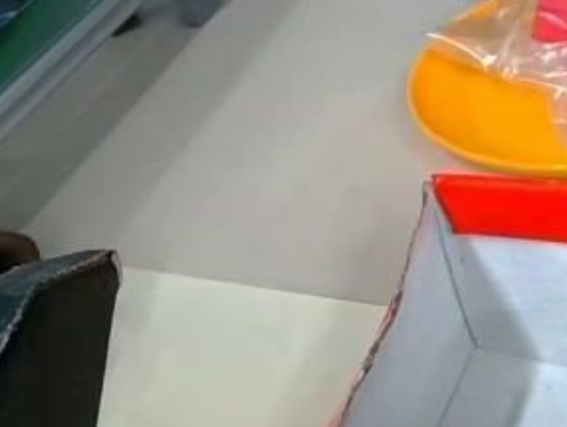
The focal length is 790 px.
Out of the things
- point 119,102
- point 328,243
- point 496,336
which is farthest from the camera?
point 119,102

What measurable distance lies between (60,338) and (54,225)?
39.8cm

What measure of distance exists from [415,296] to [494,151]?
0.158 metres

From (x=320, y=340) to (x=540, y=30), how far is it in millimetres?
198

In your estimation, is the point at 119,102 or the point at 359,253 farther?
the point at 119,102

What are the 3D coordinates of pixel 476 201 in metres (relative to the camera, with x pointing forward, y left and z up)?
(0.233, -0.058, 0.003)

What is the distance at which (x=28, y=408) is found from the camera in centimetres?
6.9

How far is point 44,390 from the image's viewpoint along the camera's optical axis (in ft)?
0.238

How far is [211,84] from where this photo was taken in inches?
21.21

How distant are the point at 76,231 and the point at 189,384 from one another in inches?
6.28

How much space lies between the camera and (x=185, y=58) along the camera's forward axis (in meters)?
0.586

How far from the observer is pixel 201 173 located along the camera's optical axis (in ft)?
1.481

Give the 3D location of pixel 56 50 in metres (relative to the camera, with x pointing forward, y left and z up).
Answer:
(0.503, 0.144, 0.103)

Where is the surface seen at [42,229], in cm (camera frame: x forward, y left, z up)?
(46.1, 14.1, -1.0)

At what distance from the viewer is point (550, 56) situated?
0.384m

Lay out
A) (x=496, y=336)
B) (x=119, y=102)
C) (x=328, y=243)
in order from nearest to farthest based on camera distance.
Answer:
(x=496, y=336)
(x=328, y=243)
(x=119, y=102)

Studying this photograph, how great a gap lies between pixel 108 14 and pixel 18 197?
139mm

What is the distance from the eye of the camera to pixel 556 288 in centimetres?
23.7

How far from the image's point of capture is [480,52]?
0.407 m

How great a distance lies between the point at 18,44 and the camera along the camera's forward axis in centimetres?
52.3

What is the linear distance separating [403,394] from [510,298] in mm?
48

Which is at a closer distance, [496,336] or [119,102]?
[496,336]
